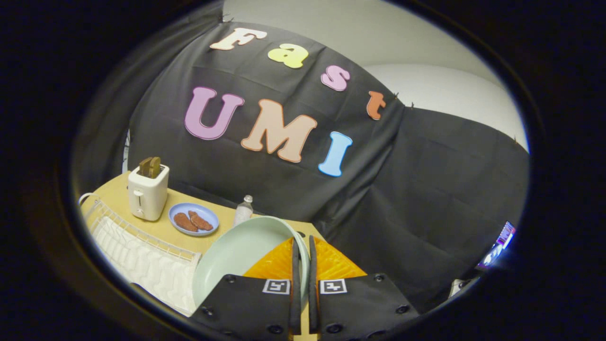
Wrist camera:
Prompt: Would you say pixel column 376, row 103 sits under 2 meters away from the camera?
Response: Yes.

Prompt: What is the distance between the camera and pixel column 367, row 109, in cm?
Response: 99.7 centimeters.

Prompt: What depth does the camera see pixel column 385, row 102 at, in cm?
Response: 104.3 centimeters.

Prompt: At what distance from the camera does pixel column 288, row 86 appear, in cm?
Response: 76.0 centimeters.

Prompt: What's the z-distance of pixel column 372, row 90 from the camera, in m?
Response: 0.970 meters.

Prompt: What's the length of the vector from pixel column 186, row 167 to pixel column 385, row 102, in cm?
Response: 153.5 centimeters.

